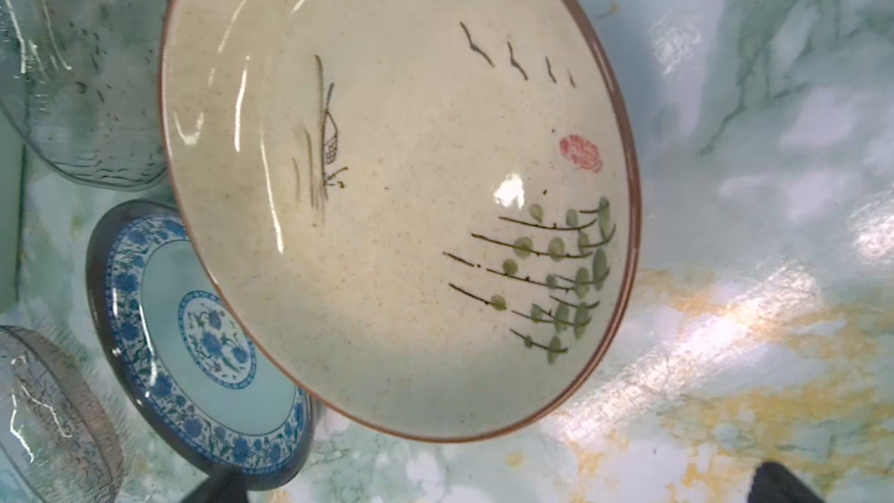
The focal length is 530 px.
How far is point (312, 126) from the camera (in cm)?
20.3
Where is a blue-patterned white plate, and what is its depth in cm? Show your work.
Location: (216, 400)
Edge pixels: (96, 227), (283, 483)
Size in the image = √((283 - 96)² + (483 - 227)²) = 317 px
Actual size ≈ 16.9 cm
Depth = focal length · actual size / size in the image = 530 · 16.9 / 317 = 28.3 cm
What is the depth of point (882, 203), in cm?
16.9
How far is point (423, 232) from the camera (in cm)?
20.3
